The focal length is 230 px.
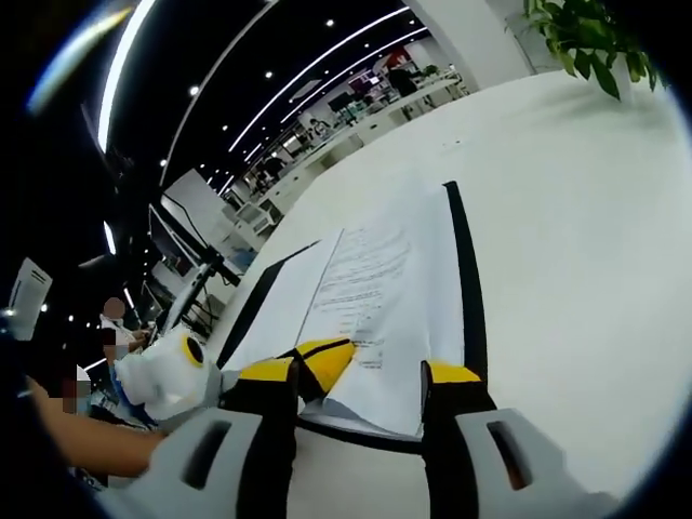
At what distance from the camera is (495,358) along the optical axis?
0.119 m

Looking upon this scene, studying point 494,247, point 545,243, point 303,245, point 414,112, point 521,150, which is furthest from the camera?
point 414,112

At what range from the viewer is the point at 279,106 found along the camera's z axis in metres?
4.864

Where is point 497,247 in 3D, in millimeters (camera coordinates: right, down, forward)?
(128, -16, 176)

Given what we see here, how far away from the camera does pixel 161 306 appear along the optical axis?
105.6 centimetres

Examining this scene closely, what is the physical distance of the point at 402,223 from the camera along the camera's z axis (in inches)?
11.31

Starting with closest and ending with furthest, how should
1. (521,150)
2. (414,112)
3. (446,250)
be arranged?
(446,250) → (521,150) → (414,112)

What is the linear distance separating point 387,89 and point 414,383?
5139 millimetres

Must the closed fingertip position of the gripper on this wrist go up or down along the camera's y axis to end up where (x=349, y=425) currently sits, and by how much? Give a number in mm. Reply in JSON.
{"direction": "down", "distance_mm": 56}

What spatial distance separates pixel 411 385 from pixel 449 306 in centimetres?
6.5

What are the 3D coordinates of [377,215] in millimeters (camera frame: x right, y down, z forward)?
(35, -76, 343)

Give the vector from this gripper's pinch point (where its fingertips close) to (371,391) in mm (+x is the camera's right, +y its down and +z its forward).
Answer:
(8, 31, 23)

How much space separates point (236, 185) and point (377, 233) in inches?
244.18

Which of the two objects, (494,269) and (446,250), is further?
(446,250)

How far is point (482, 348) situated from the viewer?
0.128 meters

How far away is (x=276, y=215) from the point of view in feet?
10.478

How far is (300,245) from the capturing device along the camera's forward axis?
51.3cm

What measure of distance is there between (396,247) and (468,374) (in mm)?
187

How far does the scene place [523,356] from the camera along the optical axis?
0.350ft

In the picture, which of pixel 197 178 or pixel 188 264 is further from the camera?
pixel 197 178

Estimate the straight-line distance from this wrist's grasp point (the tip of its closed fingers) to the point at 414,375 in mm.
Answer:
41

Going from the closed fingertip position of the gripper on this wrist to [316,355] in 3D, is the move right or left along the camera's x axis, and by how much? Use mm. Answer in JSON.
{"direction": "left", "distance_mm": 36}

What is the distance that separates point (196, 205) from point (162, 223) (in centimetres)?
454.8

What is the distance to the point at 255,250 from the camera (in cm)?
372.4

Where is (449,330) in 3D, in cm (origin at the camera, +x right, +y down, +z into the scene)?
(6.7, 4.6, 14.7)

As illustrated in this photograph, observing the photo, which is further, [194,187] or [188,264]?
[194,187]

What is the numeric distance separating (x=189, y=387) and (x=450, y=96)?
5.226 metres
